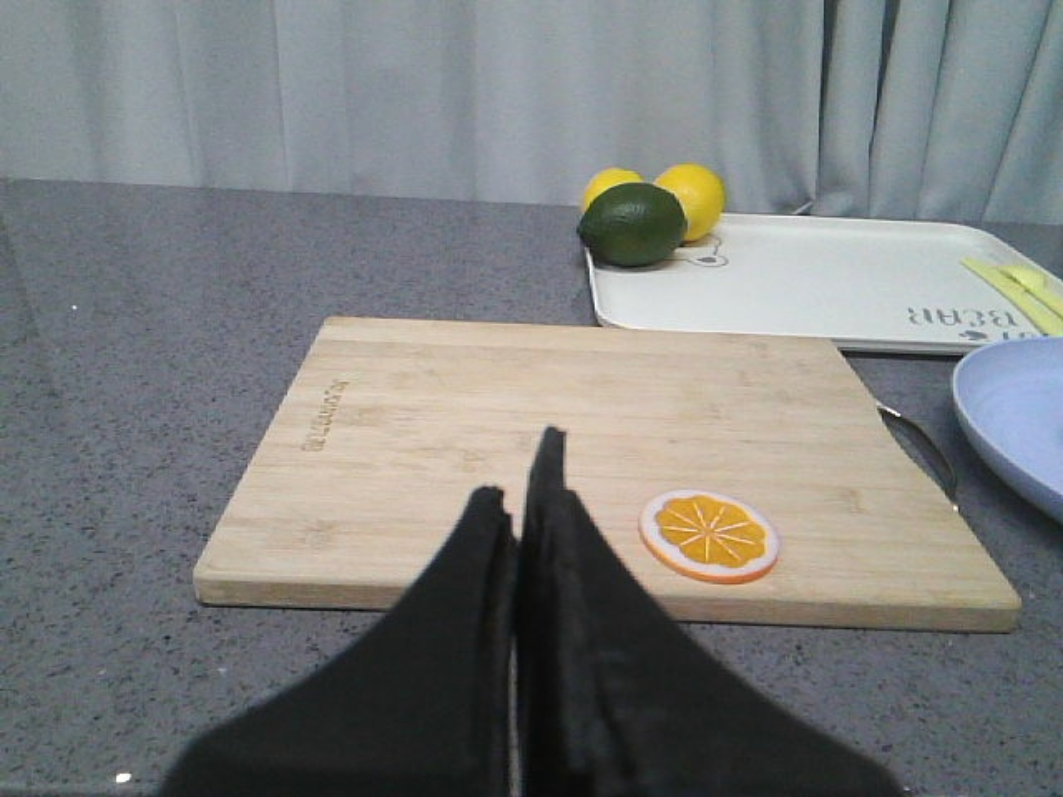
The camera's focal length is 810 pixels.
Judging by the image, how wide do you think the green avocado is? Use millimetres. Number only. 77
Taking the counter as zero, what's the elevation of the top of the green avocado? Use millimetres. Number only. 64
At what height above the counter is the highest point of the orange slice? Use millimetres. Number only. 20
